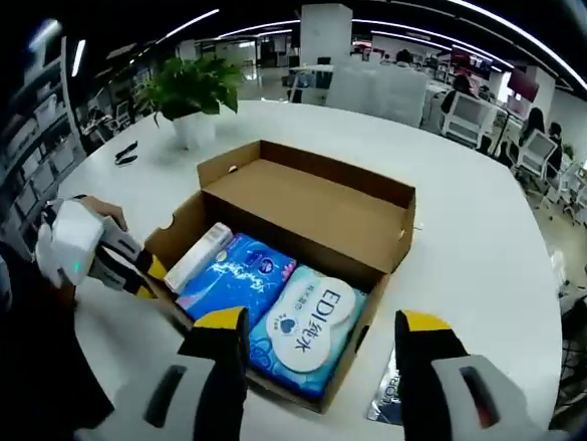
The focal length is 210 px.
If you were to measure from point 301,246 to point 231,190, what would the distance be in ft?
0.472

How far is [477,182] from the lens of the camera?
457 mm

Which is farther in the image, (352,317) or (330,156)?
(330,156)

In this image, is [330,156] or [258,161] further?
[330,156]

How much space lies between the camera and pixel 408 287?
0.273 meters

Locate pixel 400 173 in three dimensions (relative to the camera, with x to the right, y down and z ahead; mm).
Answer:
(272, -121, 480)

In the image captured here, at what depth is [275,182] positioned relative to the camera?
0.337 metres

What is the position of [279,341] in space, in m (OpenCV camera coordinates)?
(-0.016, 0.118, 0.183)

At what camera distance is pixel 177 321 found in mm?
252

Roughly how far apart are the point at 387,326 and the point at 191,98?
0.689m

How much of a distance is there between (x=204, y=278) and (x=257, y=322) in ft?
0.289

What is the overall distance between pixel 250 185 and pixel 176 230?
5.40 inches

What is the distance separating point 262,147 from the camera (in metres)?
0.395

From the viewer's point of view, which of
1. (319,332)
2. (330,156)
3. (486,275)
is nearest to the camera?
(319,332)

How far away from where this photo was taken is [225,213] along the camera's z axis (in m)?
0.303

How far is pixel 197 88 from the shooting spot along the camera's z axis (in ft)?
1.591

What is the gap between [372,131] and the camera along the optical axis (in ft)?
2.214
